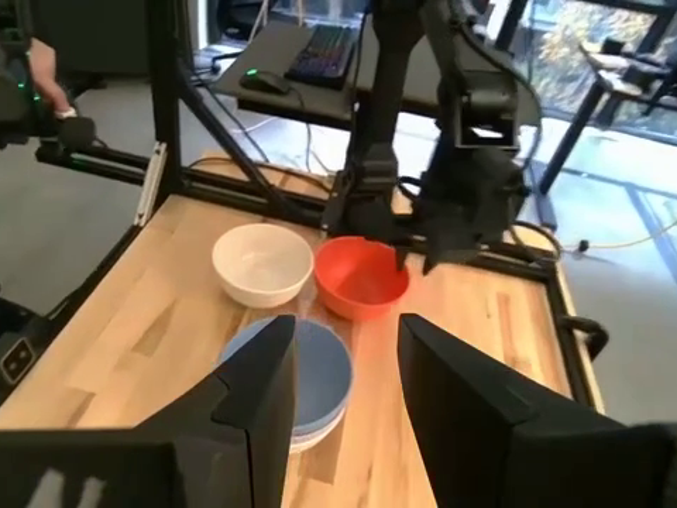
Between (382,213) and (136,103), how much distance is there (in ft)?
8.635

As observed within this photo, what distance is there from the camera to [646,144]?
12.730 feet

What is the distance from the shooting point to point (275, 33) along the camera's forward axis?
4.746 feet

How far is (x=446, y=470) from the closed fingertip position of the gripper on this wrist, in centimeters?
3.8

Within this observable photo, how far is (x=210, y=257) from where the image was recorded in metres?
0.769

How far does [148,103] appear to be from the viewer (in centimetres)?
287.2

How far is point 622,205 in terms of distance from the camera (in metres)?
3.036

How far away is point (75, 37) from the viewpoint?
8.965 feet

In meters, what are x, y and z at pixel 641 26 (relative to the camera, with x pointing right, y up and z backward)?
(2.201, 1.664, -3.478)

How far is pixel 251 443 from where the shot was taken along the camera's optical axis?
2.25 inches

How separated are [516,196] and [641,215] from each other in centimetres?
299.3

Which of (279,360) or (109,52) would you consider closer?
(279,360)

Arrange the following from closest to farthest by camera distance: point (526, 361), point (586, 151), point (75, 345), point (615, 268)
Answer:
point (75, 345), point (526, 361), point (615, 268), point (586, 151)

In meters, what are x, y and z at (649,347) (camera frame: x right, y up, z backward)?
(1.360, -0.413, -2.089)

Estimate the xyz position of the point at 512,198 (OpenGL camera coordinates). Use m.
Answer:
(0.182, 0.059, -0.496)

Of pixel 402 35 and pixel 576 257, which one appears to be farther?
pixel 576 257

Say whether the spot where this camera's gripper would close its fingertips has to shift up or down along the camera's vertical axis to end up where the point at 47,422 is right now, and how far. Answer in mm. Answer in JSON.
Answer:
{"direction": "down", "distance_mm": 180}

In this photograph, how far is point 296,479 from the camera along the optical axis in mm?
527

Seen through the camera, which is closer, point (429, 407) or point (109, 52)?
point (429, 407)

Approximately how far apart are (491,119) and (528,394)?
490mm

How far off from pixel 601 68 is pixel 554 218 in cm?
81.6

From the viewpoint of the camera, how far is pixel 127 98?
2869mm

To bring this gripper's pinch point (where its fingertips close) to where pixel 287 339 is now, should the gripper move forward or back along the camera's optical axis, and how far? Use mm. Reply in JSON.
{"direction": "back", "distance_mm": 21}

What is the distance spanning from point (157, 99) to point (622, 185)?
11.006 feet

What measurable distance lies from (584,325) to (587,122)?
2.248 meters

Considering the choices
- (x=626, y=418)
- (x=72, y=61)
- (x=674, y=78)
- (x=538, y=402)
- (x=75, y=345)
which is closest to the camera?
(x=538, y=402)

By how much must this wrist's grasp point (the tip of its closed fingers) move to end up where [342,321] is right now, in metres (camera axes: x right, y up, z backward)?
(0.001, -0.086, -0.612)
